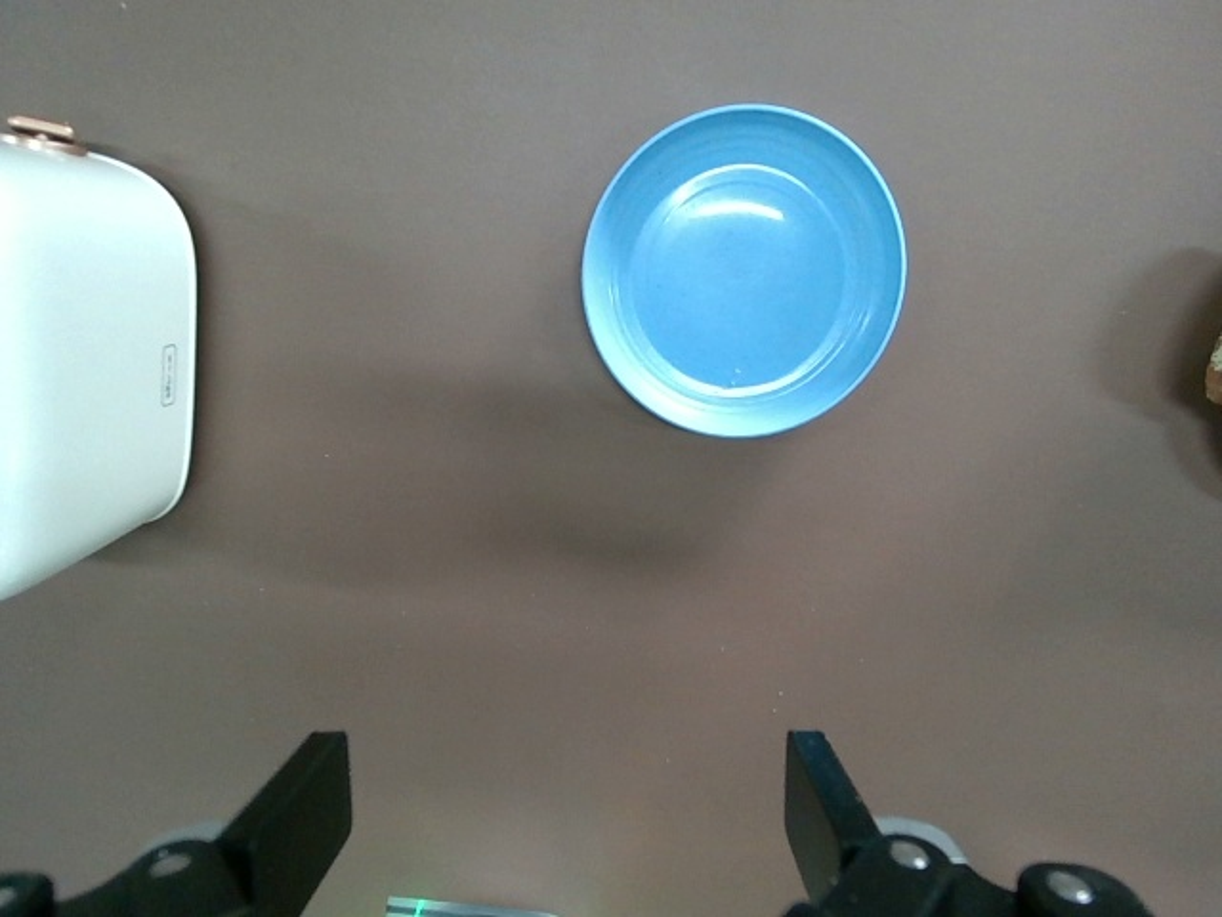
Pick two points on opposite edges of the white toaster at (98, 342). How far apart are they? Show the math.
True size ~ 21.9 cm
Opposite edges: (98, 155), (98, 547)
Size in the image = 547 - 155 = 392 px
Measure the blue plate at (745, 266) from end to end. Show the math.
True size ~ 19.9 cm
Opposite edges: (744, 106), (744, 436)
Size in the image = 436 - 106 = 330 px
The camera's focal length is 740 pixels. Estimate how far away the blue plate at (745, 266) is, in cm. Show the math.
Depth = focal length * true size / size in the image = 740 * 19.9 / 330 = 44.6 cm
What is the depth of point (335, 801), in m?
0.143
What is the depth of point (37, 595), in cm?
53.3
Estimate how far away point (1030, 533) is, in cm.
53.3
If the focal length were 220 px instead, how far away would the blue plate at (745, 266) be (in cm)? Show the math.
Depth = focal length * true size / size in the image = 220 * 19.9 / 330 = 13.3 cm
